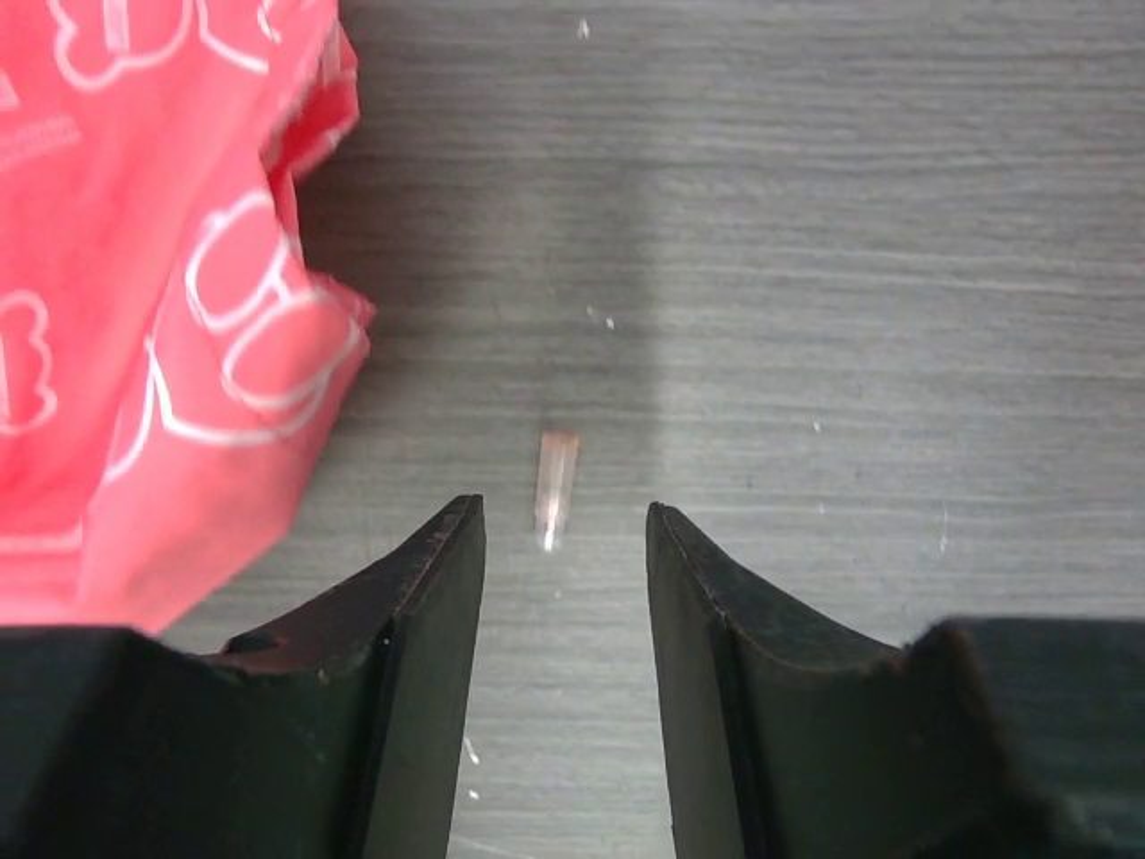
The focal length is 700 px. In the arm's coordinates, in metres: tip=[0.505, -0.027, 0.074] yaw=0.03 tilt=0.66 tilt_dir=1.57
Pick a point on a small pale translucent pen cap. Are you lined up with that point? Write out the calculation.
Small pale translucent pen cap: at (559, 446)
Where the gripper would land if lowered straight down: (561, 455)
Offset right in the picture: about 0.000 m
Offset up in the picture: about 0.002 m
Picture right, in the arm's axes = (cos(yaw), sin(yaw)) = (cos(0.03), sin(0.03)) = (1.000, 0.030)
Picture up, in the arm's axes = (-sin(yaw), cos(yaw)) = (-0.030, 1.000)
Move = offset right * picture right + offset up * picture up = 0.000 * (1.000, 0.030) + 0.002 * (-0.030, 1.000) = (0.000, 0.002) m
New position = tip + move = (0.505, -0.027) + (0.000, 0.002) = (0.505, -0.025) m
Length of the move = sqrt(0.000^2 + 0.002^2) = 0.002 m
Lined up (within 0.02 m)? 0.002 < 0.02, so yes
